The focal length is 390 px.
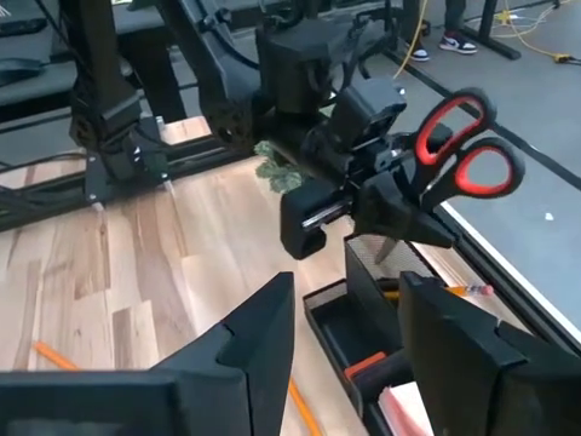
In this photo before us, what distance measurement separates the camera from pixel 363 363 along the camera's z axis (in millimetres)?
360

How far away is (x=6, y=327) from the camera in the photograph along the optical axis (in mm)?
468

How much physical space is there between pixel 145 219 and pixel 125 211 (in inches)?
1.70

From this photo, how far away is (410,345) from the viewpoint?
9.1 centimetres

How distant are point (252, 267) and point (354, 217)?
0.636 feet

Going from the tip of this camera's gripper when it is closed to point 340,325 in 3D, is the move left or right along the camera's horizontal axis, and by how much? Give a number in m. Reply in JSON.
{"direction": "right", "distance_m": 0.035}

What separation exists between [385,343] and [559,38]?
131.94 inches

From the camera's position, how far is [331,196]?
315 mm

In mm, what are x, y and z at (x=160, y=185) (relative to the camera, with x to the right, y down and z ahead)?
(-204, -51, 630)

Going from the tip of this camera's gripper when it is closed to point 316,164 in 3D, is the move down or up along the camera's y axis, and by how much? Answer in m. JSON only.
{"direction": "up", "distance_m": 0.064}

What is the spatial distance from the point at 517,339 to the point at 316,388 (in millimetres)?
340

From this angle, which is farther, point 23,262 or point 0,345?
point 23,262

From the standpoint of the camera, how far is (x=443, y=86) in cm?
243.7

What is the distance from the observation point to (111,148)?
0.575 m

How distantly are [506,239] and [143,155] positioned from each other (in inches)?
56.59

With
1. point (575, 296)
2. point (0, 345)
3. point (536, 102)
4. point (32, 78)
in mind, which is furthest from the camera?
point (536, 102)

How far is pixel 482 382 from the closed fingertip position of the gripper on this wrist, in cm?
5.0

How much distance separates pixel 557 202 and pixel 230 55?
1.746 metres

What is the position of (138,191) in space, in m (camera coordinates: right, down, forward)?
(-0.230, -0.040, 0.611)

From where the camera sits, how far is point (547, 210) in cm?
161.1

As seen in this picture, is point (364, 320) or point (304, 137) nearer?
point (304, 137)

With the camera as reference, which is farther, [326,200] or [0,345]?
[0,345]

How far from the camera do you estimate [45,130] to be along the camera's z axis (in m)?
2.298

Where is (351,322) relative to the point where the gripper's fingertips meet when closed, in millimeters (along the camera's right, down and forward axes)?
(47, 90, 296)

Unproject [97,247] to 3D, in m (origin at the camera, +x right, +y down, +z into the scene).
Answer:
(-0.261, 0.040, 0.547)

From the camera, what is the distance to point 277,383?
79mm

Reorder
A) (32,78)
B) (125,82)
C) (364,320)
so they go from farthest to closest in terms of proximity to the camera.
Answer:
(32,78), (125,82), (364,320)
